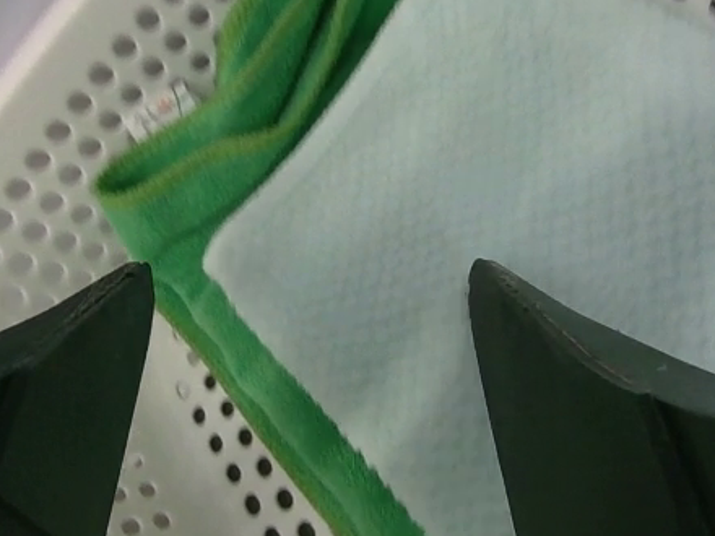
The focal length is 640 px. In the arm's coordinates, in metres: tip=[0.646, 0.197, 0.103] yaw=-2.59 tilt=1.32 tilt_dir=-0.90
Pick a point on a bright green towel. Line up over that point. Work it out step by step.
Bright green towel: pixel (304, 23)
Going straight down, the gripper lands at: (345, 299)
Gap right in the image ~ -0.005 m
Gap up in the image ~ 0.082 m
Image right, in the arm's axes = (cos(yaw), sin(yaw)) = (cos(-2.59), sin(-2.59)) = (-0.852, -0.524)
Image up, in the arm's axes = (-sin(yaw), cos(yaw)) = (0.524, -0.852)
Move = gap right * image right + gap up * image up = -0.005 * (-0.852, -0.524) + 0.082 * (0.524, -0.852) = (0.047, -0.067) m
New position = tip + move = (0.646, 0.197) + (0.047, -0.067) = (0.693, 0.130) m
Length of the move = sqrt(0.047**2 + (-0.067)**2) = 0.082 m
Lined up already (within 0.02 m)? 0.082 >= 0.02, so no
